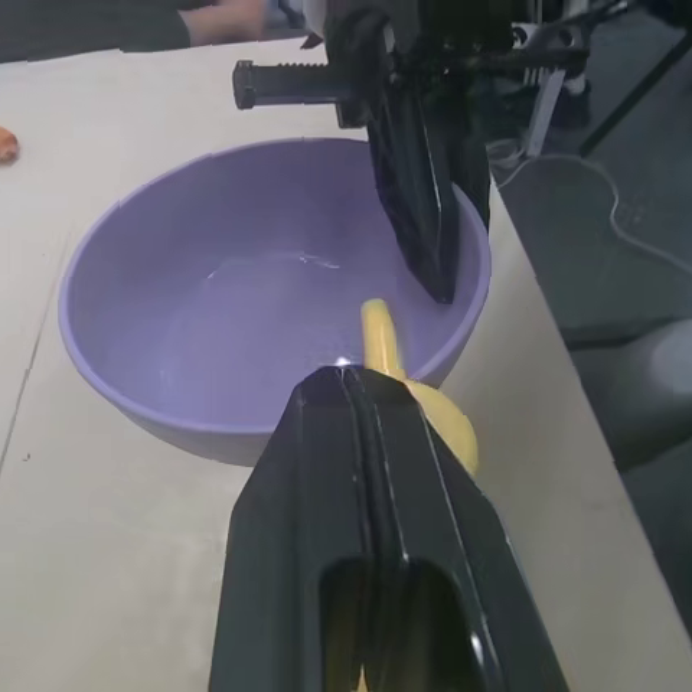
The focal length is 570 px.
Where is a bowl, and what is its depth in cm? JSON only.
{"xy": [261, 267], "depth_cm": 24.0}
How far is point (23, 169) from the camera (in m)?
0.52
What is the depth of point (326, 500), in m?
0.06
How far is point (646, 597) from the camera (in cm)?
26.2
